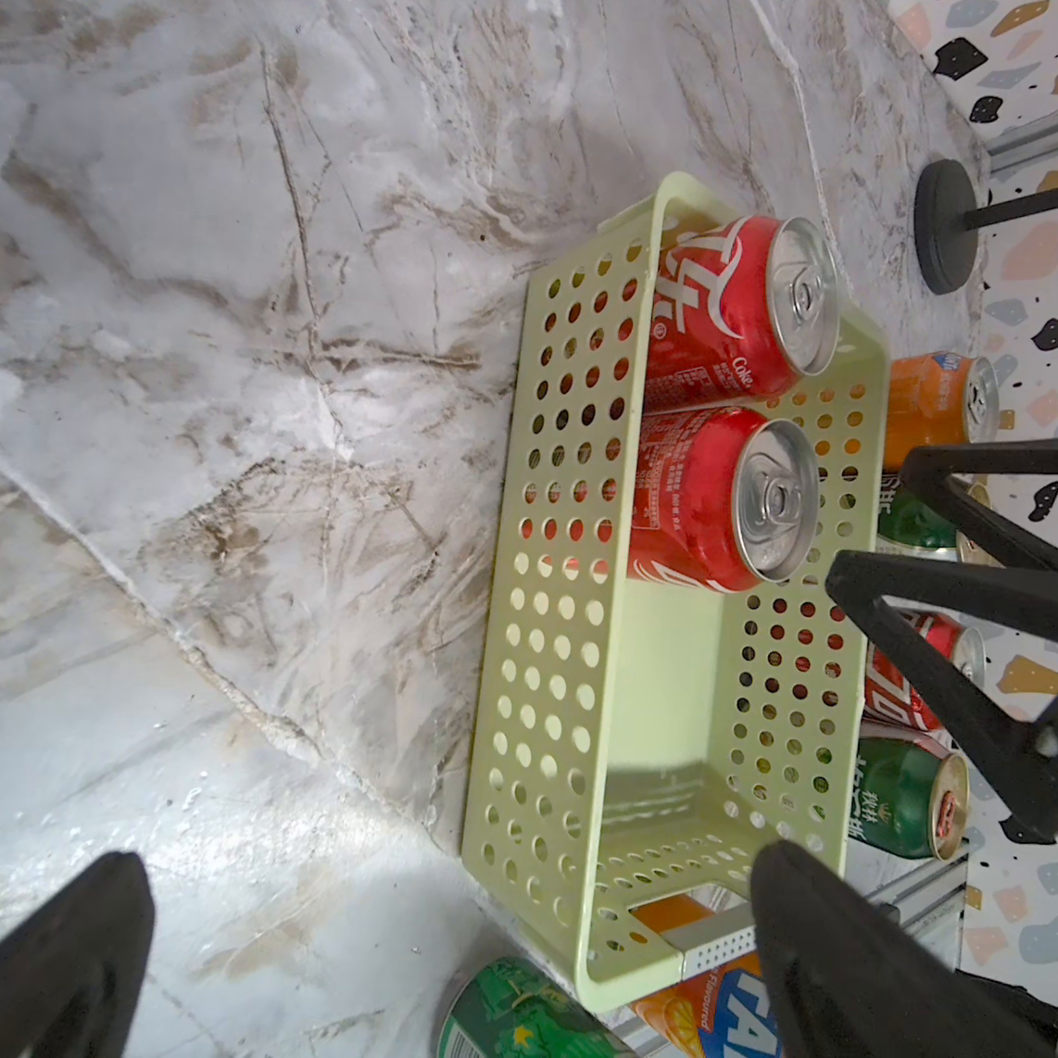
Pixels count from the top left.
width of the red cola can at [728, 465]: 6.8cm
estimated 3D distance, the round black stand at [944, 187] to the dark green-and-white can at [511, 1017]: 70.8cm
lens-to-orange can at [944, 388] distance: 34.0cm
